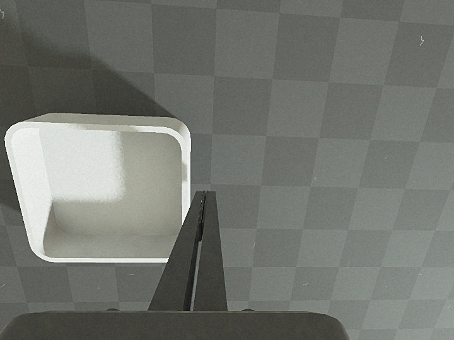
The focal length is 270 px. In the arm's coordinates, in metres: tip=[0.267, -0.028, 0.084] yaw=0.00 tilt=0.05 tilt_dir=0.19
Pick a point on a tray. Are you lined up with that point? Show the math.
Tray: pixel (101, 185)
Going straight down, the gripper lands at: (206, 174)
Offset right in the picture ≈ -0.080 m
Offset up in the picture ≈ -0.008 m
Picture right, in the arm's axes = (cos(yaw), sin(yaw)) = (cos(0.00), sin(0.00)) = (1.000, 0.000)
Picture up, in the arm's axes = (-sin(yaw), cos(yaw)) = (0.000, 1.000)
Move = offset right · picture right + offset up · picture up = -0.080 · (1.000, 0.000) + (-0.008) · (0.000, 1.000) = (-0.080, -0.008) m
Target = tip + move = (0.267, -0.028) + (-0.080, -0.008) = (0.187, -0.036) m
Distance to move = √((-0.080)² + (-0.008)²) = 0.080 m
Lined up (within 0.02 m)? 0.080 ≥ 0.02, so no
